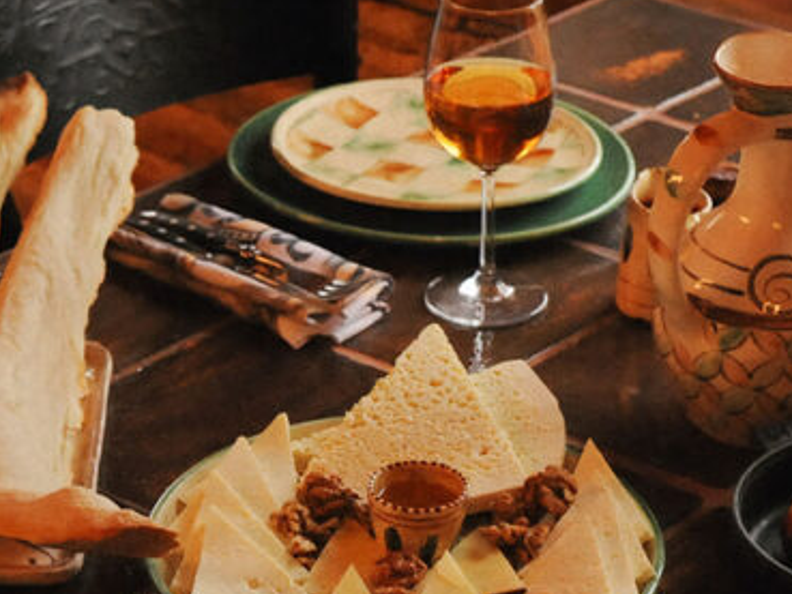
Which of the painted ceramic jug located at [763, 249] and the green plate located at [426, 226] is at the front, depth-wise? the painted ceramic jug
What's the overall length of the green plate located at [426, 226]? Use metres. 0.287 m
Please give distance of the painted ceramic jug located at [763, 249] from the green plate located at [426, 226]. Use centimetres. 36.1 cm
